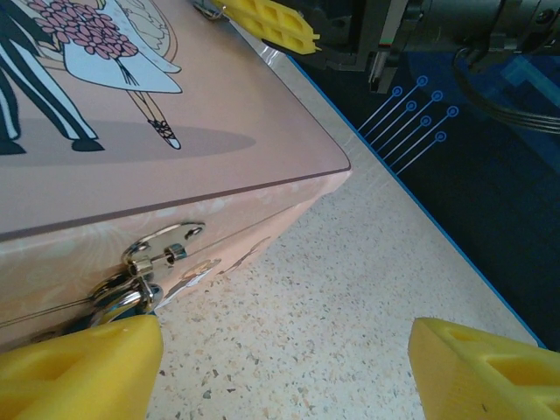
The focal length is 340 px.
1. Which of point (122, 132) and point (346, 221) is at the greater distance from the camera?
point (346, 221)
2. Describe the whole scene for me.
A pink illustrated box with metal fittings on its front sits on a pale speckled surface with a blue edge. Yellow gripper fingers reach in from the bottom corners, and dark robot hardware with another yellow finger is at the top. Beyond the surface is a dark area with blue lines and circles.
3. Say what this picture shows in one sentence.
Yellow gripper fingers are near a pink decorated box with a metal latch on a speckled tabletop.
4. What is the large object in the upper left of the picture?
It is a pale pink box with a cartoon couple drawn on its lid.
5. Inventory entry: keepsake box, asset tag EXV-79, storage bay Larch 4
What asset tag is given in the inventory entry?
EXV-79
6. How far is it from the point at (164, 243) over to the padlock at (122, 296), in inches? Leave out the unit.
0.7
